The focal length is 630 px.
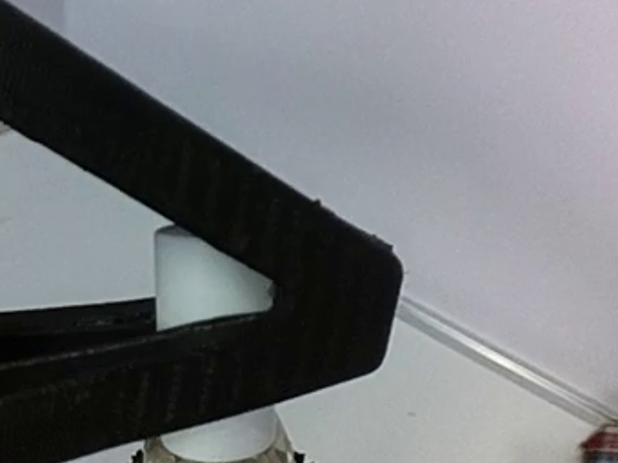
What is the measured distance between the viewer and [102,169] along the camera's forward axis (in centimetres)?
6.6

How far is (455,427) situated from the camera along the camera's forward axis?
561 millimetres

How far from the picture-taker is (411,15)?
55.0cm

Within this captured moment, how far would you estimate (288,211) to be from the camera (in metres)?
0.08

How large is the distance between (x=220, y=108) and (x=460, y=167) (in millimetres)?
298

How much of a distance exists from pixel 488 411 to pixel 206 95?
18.79 inches

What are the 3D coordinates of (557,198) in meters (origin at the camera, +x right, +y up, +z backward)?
(0.233, 0.027, -0.558)

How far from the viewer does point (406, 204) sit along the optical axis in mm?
653

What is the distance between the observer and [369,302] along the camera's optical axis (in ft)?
0.29

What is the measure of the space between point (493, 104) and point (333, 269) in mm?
508

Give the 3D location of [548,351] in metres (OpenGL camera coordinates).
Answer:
(0.258, -0.131, -0.637)

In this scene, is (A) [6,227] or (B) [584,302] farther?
(A) [6,227]

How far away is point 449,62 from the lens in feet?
1.82

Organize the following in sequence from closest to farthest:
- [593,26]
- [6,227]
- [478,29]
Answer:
[593,26]
[478,29]
[6,227]

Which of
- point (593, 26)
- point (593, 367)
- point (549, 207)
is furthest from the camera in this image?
point (593, 367)

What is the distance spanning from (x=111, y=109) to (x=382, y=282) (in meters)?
0.04

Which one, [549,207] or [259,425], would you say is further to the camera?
[549,207]

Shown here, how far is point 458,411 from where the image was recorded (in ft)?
1.90

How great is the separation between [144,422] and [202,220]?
2.6 cm

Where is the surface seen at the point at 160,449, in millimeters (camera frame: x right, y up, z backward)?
(-20, -31, -82)

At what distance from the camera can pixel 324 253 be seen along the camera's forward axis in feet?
0.27

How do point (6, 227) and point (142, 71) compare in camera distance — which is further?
point (142, 71)

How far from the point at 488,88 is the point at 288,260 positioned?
0.51m
